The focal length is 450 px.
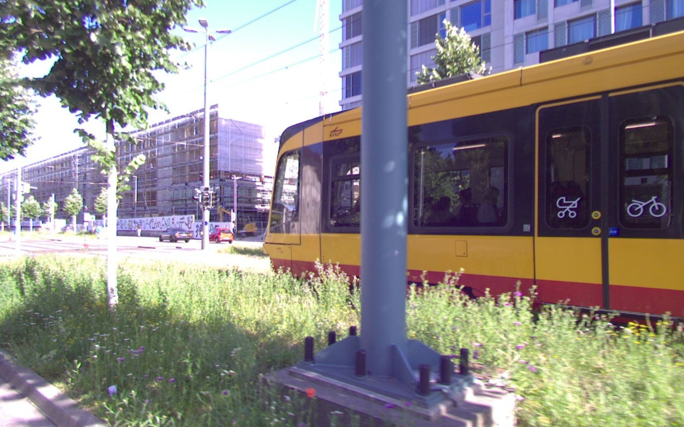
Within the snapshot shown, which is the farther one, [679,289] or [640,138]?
[640,138]

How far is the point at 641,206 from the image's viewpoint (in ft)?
15.6

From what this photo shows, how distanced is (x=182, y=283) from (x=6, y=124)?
889cm

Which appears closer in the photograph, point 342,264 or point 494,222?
point 494,222

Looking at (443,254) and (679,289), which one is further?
(443,254)

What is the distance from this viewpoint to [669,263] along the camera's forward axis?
15.2ft

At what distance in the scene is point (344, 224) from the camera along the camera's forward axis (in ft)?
24.8

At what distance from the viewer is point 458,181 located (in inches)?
244

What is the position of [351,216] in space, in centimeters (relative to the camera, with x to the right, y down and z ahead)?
(15, 5, 746)

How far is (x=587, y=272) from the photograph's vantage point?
5102mm

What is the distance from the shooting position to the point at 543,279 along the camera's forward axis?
5.32m

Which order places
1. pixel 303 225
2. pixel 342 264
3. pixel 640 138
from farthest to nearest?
1. pixel 303 225
2. pixel 342 264
3. pixel 640 138

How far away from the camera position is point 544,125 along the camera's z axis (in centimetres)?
551

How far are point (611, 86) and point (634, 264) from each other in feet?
6.27

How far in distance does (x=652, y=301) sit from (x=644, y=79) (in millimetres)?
2287

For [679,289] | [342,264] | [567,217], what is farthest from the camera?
[342,264]

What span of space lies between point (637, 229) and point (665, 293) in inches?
26.7

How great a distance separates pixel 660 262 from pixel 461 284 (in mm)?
2250

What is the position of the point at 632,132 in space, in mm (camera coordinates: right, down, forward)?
(3068, -835, 4795)

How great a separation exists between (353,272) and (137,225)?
3000 inches

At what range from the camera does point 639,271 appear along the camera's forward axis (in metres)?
4.79

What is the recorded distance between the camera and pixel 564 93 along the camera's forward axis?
539 centimetres

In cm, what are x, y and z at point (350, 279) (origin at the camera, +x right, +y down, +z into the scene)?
(13, 99, 695)
